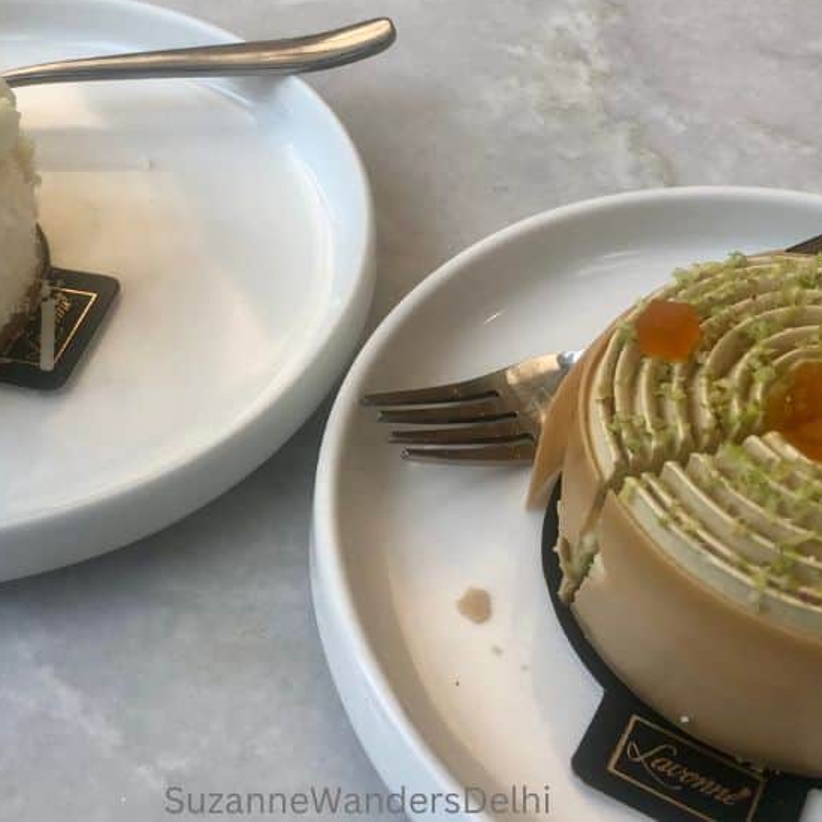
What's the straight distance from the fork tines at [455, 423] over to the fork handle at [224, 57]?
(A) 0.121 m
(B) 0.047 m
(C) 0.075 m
(A) 0.121 m

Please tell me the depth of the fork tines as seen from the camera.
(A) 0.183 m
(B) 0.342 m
(B) 0.342 m

